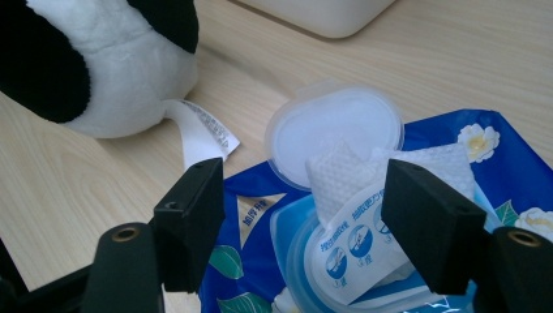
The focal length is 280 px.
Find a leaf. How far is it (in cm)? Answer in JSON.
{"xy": [224, 260], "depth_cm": 14.7}
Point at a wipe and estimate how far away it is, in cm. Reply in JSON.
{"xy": [356, 260], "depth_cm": 12.6}
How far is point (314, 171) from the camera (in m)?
0.156
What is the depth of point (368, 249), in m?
0.122
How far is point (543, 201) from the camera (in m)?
0.128
